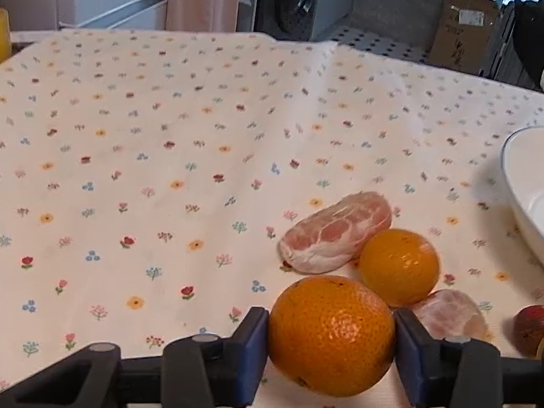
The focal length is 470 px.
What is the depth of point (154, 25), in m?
1.033
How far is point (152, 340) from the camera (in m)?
0.187
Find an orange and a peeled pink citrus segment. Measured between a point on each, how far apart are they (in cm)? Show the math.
Orange: at (329, 327), depth ≈ 12.9 cm
Peeled pink citrus segment: at (332, 236), depth ≈ 23.2 cm
Offset in the image plane ≈ 1.9 cm
Depth offset = 23.2 − 12.9 = 10.3 cm
Distance = √(offset in the image plane² + depth offset²) = √(1.9² + 10.3²) = 10.5 cm
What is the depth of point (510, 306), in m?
0.245
